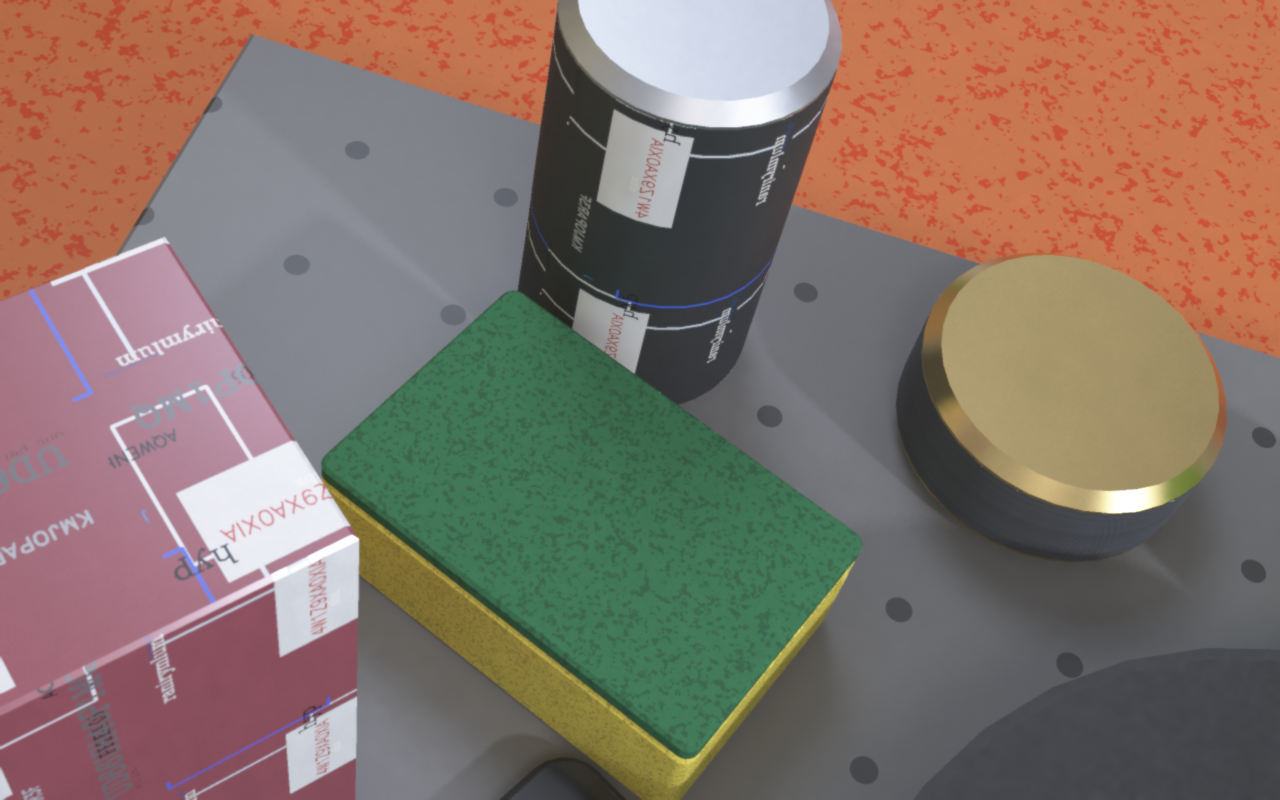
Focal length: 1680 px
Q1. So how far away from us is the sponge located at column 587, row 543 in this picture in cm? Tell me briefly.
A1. Depth: 39.4 cm.

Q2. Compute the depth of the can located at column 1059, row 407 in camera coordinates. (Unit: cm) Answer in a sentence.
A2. It's about 44.4 cm away.

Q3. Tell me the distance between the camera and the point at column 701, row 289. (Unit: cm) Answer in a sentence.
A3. It's 41.8 cm away.

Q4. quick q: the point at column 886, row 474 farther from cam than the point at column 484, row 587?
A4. yes

